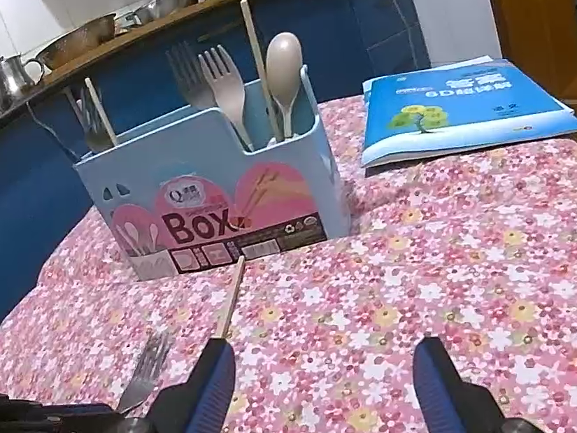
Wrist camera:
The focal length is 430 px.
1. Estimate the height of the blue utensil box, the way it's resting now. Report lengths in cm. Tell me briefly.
I'd say 10.5 centimetres.
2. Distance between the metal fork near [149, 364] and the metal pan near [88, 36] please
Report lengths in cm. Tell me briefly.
That's roughly 86.3 centimetres.
